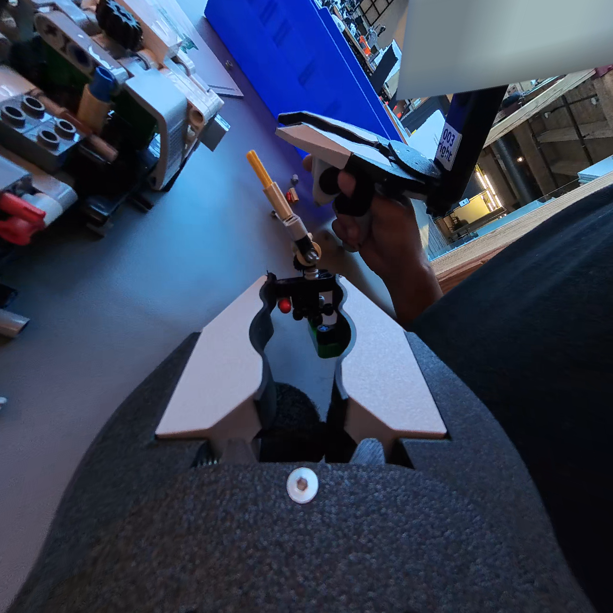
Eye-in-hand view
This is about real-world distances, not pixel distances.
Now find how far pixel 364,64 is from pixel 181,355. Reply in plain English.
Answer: About 5.33 metres, straight-line.
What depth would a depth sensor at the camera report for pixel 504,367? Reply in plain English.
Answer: Its depth is about 0.18 metres.
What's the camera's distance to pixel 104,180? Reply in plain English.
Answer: Pixel 104,180 sits about 0.10 metres away.
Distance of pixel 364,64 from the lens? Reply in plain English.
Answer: It's about 3.86 metres away.
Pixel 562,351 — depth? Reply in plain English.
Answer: The camera is 0.16 metres from pixel 562,351.
